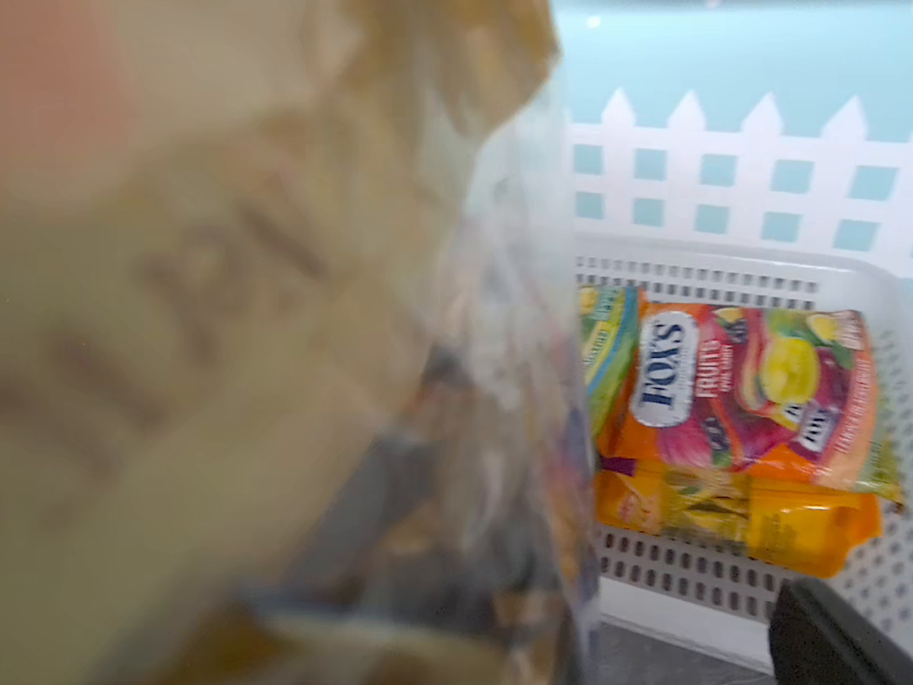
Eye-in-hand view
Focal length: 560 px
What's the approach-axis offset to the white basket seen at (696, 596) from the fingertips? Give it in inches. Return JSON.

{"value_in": 6.7}

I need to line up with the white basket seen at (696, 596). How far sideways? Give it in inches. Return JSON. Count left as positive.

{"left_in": -4.4}

